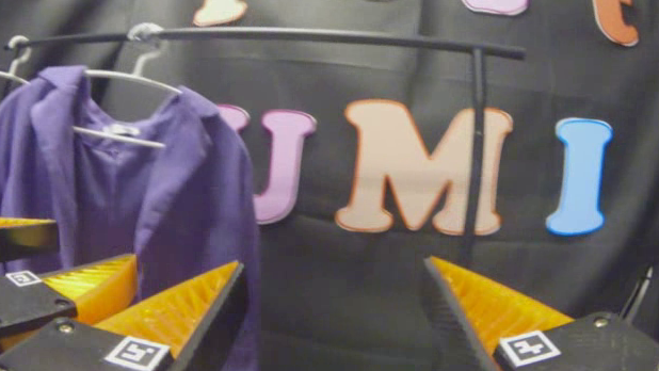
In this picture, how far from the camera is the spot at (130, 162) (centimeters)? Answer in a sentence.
The spot at (130, 162) sits 42.2cm from the camera.

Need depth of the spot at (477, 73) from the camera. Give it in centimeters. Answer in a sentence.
In camera coordinates, the spot at (477, 73) has a depth of 38.5cm.

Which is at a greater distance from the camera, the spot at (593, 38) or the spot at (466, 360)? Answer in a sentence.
As for the spot at (593, 38) and the spot at (466, 360), the farther away is the spot at (593, 38).

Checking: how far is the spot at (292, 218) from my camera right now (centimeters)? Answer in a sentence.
The spot at (292, 218) has a depth from the camera of 75.6cm.

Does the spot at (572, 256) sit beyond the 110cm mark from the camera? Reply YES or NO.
NO.

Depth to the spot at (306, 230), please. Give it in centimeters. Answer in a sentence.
The distance between the lens and the spot at (306, 230) is 75.2cm.

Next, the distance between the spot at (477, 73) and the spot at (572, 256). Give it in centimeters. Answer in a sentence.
The distance of the spot at (477, 73) from the spot at (572, 256) is about 59.7cm.

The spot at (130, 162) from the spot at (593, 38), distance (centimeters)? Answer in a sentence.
The vector from the spot at (130, 162) to the spot at (593, 38) has a length of 106.8cm.

